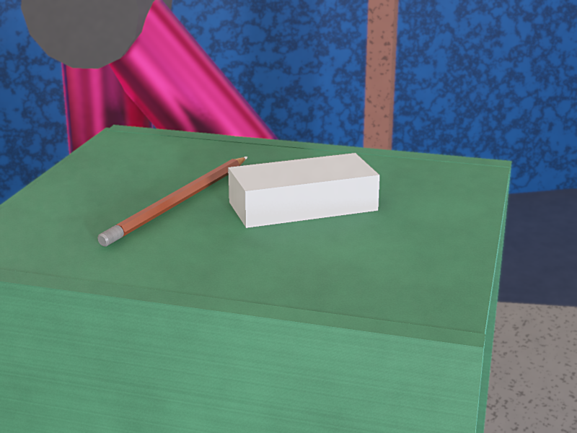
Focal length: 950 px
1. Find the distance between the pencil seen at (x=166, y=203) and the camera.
539 mm.
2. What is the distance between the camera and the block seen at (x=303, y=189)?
523 mm.
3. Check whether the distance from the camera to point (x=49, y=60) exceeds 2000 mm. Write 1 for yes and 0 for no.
1
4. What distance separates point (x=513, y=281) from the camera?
3585 mm.
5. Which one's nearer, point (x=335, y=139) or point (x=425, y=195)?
Point (x=425, y=195).
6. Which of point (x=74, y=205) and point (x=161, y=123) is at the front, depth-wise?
Point (x=74, y=205).
